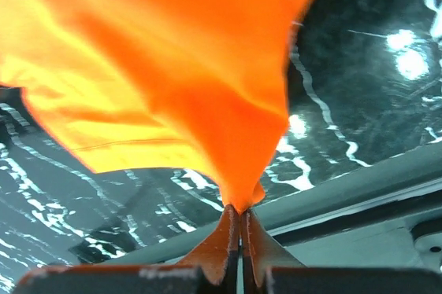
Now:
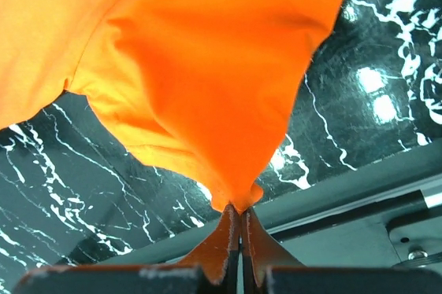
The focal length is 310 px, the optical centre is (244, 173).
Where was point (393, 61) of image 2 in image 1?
[417, 16]
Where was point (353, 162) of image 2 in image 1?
[365, 157]
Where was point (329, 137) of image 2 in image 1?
[332, 127]
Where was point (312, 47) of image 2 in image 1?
[294, 9]
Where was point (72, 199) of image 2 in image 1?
[50, 204]
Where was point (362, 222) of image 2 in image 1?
[380, 226]
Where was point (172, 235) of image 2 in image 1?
[162, 239]
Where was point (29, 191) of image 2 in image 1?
[6, 197]
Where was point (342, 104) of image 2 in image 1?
[346, 84]
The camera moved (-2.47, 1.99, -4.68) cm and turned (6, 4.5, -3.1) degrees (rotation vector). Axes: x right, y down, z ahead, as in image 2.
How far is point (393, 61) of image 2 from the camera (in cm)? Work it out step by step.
Same point in image 1: (417, 16)
Lens distortion: small
Corrected for the turn = (417, 16) rotated by (-6, -4.5, 3.1) degrees = (386, 68)
Disparity in x = 386 − 393 = -7 px, too small to triangulate
Estimated depth ≈ 17.4 cm
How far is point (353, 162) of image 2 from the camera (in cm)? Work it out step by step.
Same point in image 1: (365, 157)
Lens distortion: small
Corrected for the turn = (365, 157) rotated by (-6, -4.5, 3.1) degrees = (338, 195)
Disparity in y = 195 − 162 = 33 px
Pixels from centre = 195 − 173 = 22 px
Depth = (focal length × move down − pixels from centre × move ahead) / disparity = (310 × 1.99 − 22 × (-4.68)) / 33 = (616.9 − (-102.96)) / 33 = 719.86 / 33 = 21.8 cm
